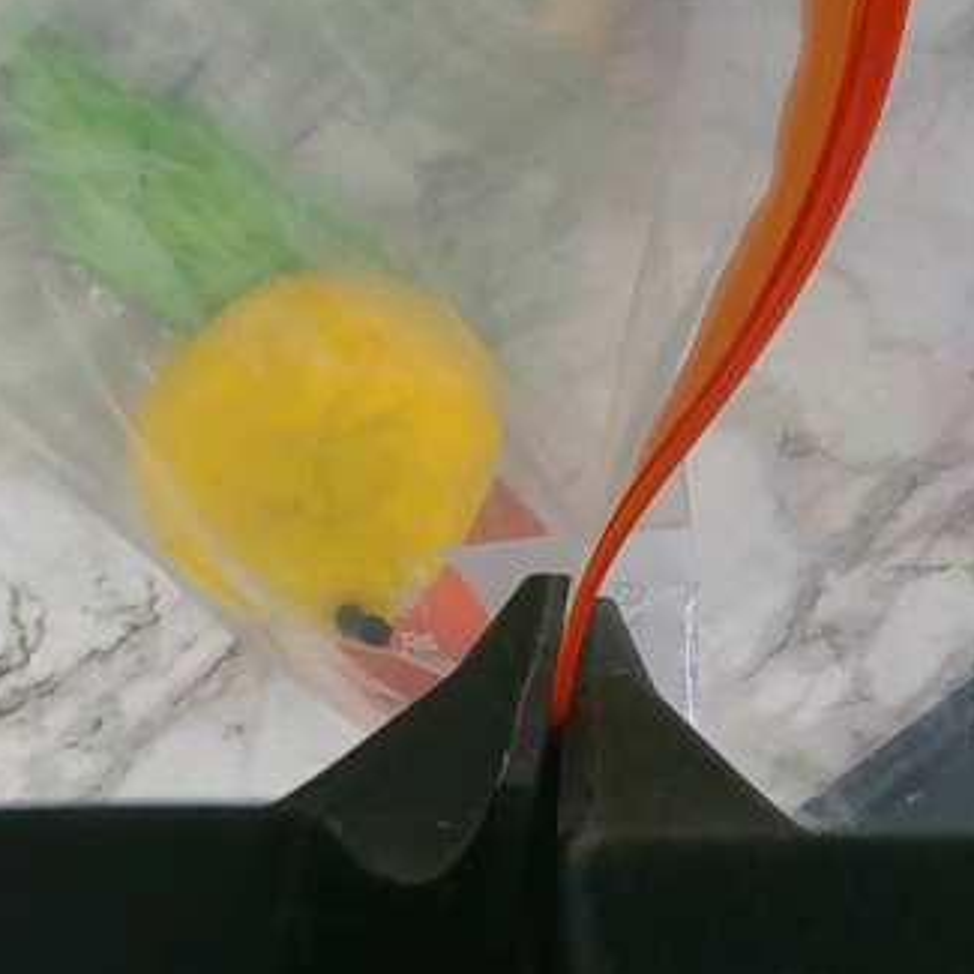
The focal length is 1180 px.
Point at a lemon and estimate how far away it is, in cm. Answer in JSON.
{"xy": [322, 433], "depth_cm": 30.1}
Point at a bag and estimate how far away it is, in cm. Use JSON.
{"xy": [370, 130], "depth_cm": 29.4}
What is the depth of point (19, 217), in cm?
26.9
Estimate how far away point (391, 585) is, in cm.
32.0
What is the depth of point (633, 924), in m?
0.031
